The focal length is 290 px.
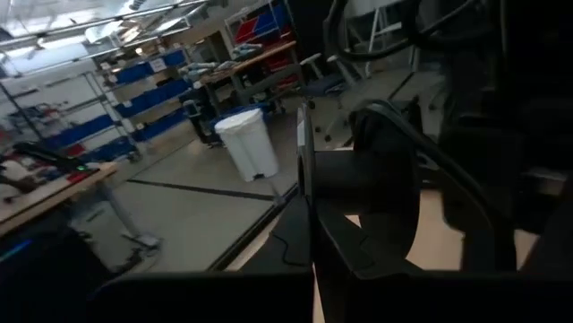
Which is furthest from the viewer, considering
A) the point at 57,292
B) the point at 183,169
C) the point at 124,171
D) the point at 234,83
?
the point at 124,171

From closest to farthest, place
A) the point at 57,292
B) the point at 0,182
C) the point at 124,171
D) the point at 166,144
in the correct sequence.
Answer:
the point at 57,292
the point at 0,182
the point at 124,171
the point at 166,144

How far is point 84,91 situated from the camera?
4.68 meters

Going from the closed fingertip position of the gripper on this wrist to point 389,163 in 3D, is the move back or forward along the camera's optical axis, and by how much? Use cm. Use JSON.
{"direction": "forward", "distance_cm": 2.1}

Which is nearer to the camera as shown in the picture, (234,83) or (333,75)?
(333,75)

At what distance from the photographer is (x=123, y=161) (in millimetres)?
4921

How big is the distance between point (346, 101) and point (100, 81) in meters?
4.10

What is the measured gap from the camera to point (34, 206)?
1841 mm

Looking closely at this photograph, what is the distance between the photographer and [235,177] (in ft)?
10.05

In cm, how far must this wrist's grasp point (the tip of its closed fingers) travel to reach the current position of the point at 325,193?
2.1

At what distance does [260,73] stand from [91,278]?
2871 millimetres

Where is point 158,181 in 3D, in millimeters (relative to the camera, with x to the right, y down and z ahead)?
(-1710, 235, 3817)

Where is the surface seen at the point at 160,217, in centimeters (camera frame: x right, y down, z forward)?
(-124.9, 52.5, 282.4)

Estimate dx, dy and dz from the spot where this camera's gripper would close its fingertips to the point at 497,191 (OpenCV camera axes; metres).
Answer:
(0.077, -0.008, 0.010)

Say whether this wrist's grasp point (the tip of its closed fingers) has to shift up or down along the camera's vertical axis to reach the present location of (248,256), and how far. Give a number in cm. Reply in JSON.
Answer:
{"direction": "down", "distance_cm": 16.7}

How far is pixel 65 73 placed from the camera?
4.69m

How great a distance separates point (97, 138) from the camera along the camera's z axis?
15.584 feet

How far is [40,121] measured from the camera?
430.4 centimetres

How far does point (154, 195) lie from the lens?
342.6 centimetres

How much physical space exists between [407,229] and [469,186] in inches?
1.16

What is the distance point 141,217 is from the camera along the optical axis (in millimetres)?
2984

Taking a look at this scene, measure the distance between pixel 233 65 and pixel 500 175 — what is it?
374.7cm

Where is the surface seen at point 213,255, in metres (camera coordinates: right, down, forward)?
(-0.509, 0.622, 1.970)

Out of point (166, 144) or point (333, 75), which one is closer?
point (333, 75)

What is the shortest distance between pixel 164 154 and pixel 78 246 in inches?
129.54

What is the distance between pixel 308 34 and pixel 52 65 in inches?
162.69
